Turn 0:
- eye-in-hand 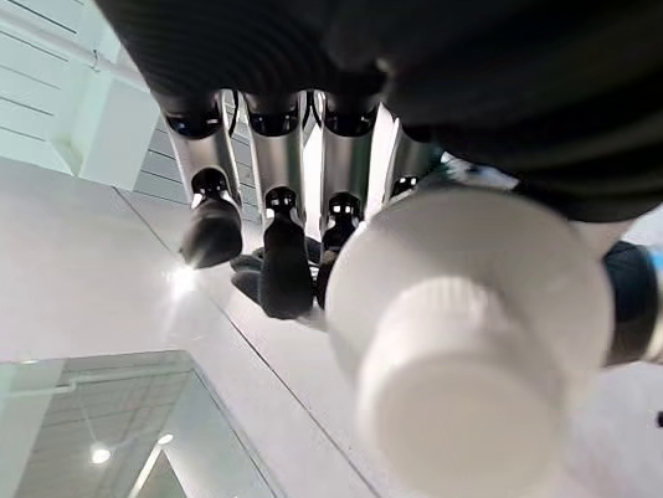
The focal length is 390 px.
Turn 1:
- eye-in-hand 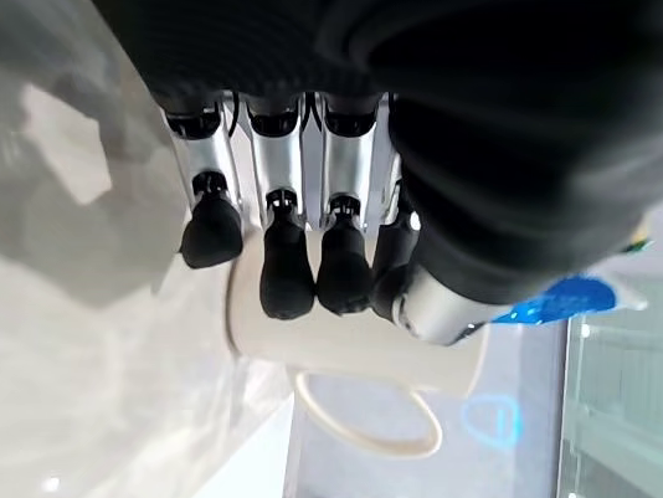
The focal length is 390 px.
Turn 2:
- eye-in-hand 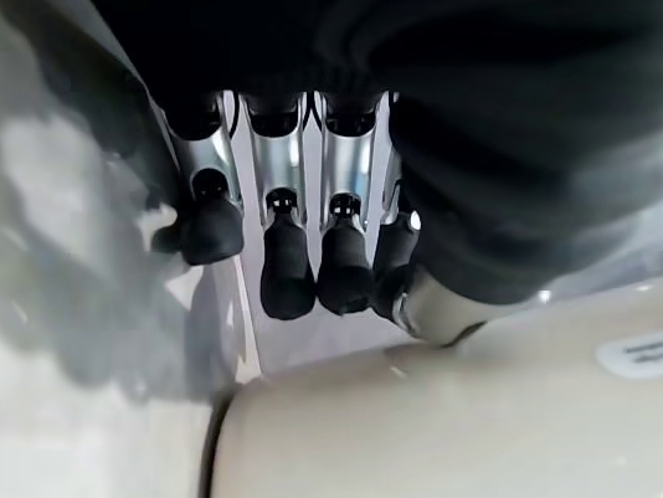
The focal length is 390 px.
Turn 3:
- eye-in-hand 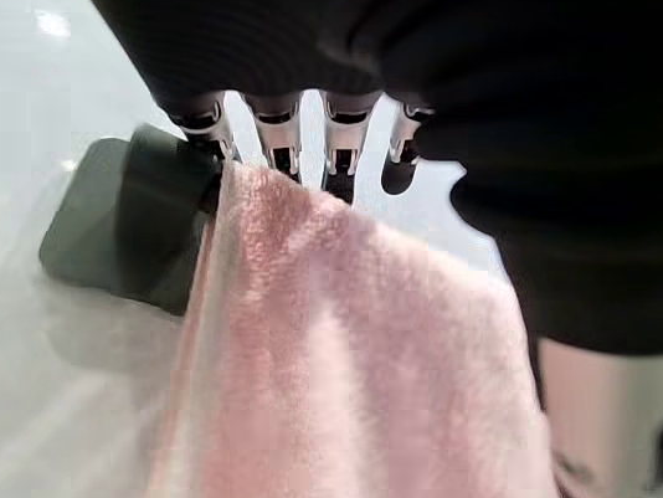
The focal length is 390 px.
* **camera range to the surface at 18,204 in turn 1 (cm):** 8.7
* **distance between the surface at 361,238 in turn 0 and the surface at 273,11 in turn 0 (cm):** 6.5
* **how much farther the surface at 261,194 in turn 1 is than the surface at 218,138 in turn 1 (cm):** 3.6
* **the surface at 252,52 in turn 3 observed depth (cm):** 7.9
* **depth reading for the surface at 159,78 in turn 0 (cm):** 8.4
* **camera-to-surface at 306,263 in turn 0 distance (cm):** 12.7
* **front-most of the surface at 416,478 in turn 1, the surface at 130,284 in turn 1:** surface at 130,284 in turn 1
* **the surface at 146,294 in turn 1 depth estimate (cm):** 14.0
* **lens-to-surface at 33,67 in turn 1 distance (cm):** 9.0
